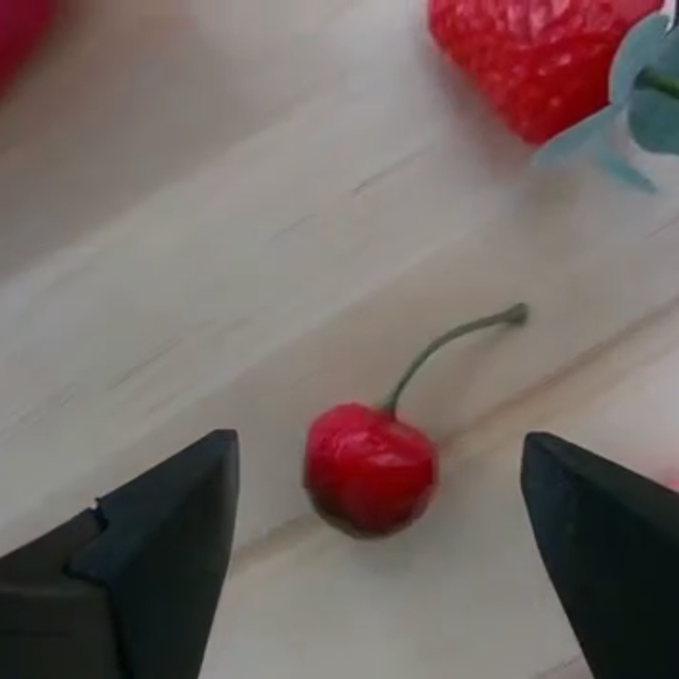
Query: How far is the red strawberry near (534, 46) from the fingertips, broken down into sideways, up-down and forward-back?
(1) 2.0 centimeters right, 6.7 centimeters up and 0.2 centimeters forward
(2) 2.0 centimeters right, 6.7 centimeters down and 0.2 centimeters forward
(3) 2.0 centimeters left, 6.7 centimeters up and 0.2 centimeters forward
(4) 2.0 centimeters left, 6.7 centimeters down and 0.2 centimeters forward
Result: (1)
